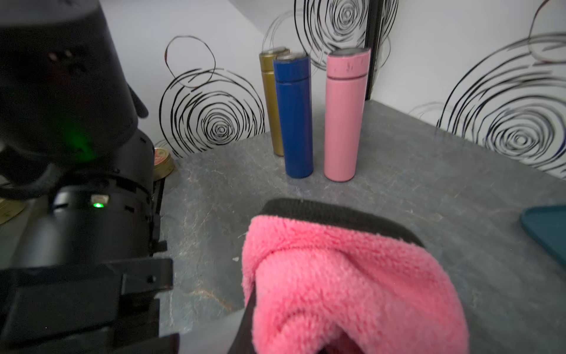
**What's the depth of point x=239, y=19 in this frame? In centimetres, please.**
I'd say 52 cm.

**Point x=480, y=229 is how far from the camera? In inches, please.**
It's about 12 in away.

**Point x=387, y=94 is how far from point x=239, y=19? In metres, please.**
Somewhere around 0.52 m.

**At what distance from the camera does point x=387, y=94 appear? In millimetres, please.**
About 682 mm.

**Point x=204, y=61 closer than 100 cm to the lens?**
yes

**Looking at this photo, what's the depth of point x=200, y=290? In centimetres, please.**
Around 29 cm.

